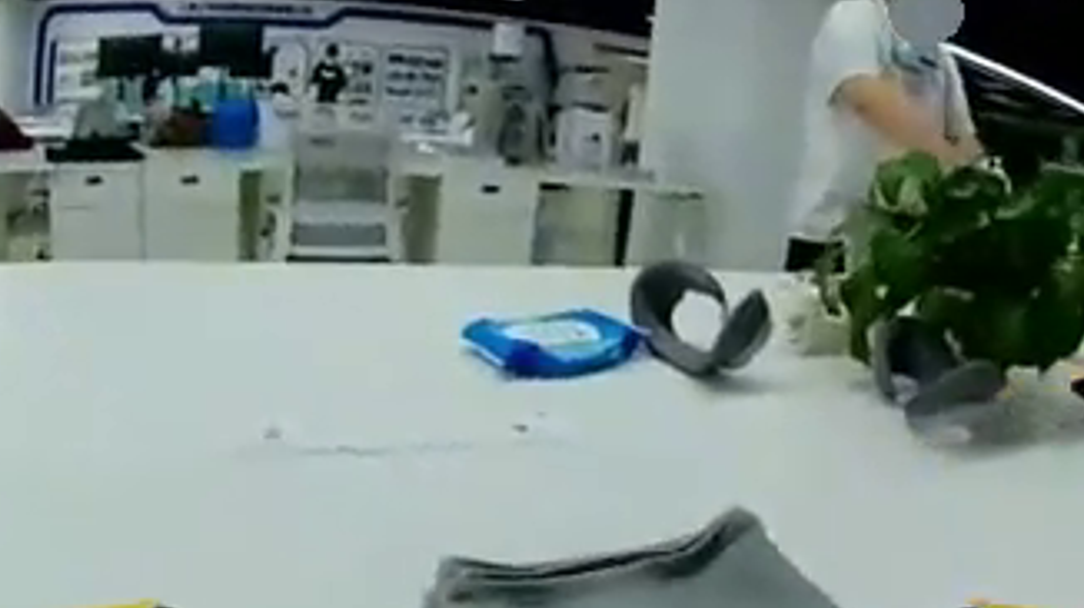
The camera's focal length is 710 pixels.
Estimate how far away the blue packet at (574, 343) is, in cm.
76.7
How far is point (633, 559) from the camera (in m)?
0.33
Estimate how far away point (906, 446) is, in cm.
60.8
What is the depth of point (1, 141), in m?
2.52
